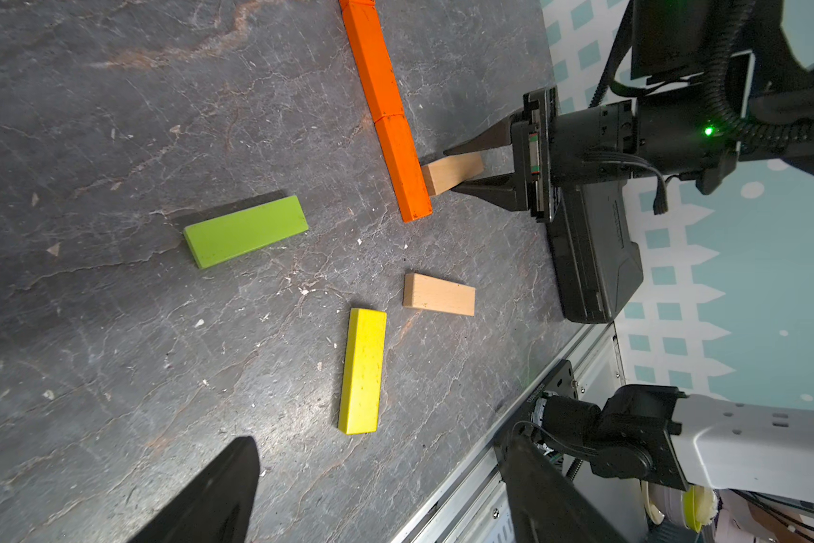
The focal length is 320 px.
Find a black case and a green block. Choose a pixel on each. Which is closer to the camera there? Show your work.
Black case: pixel (595, 252), depth ≈ 43.2 cm
Green block: pixel (235, 234), depth ≈ 20.0 cm
Depths: 20.0 < 43.2
Closer to the camera: green block
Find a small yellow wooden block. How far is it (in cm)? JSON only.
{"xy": [430, 293], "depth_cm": 30.1}
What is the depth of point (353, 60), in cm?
28.1
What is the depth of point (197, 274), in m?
0.20
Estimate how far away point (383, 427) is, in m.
0.27
